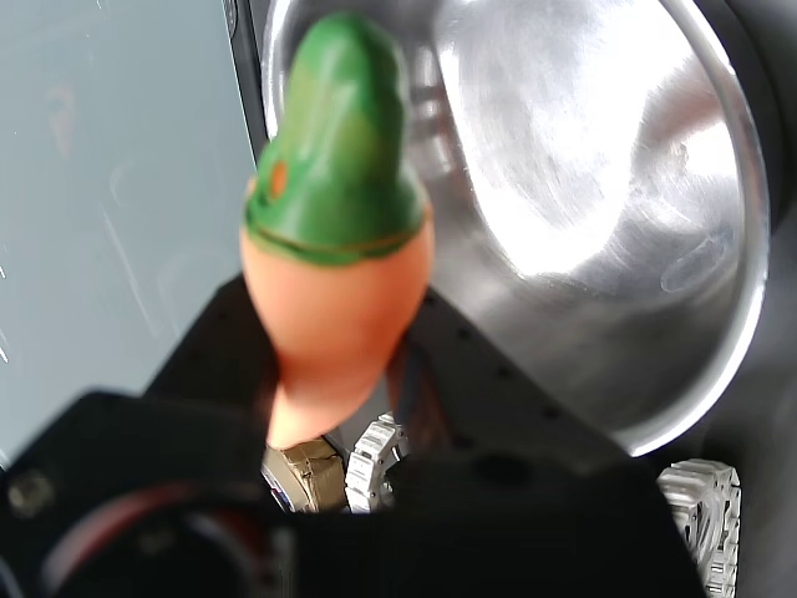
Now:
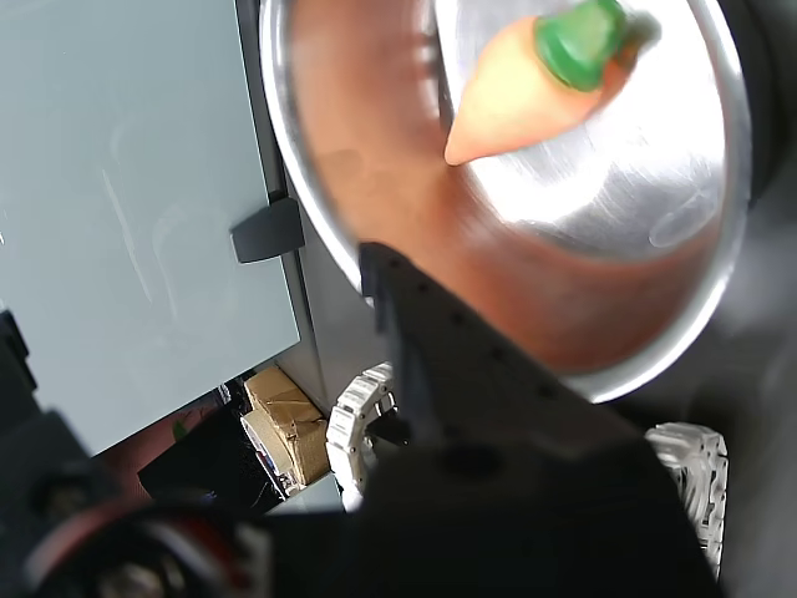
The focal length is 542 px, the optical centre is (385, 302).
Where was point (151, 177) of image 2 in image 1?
[157, 227]
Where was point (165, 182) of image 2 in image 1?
[171, 232]
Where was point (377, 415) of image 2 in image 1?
[396, 460]
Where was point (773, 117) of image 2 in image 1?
[782, 160]
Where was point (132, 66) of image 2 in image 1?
[133, 115]
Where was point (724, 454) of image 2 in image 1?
[737, 484]
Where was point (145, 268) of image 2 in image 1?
[155, 318]
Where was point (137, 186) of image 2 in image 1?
[144, 236]
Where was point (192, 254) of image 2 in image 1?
[202, 302]
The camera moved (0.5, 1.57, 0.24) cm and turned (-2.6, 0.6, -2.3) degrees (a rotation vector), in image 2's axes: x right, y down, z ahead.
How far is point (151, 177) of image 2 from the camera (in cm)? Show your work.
In image 1: (157, 227)
Lens distortion: too large to triangulate
Depth by eye ~ 40.4 cm
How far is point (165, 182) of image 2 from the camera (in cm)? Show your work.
In image 1: (171, 232)
Lens distortion: too large to triangulate
Depth by eye ~ 41.4 cm
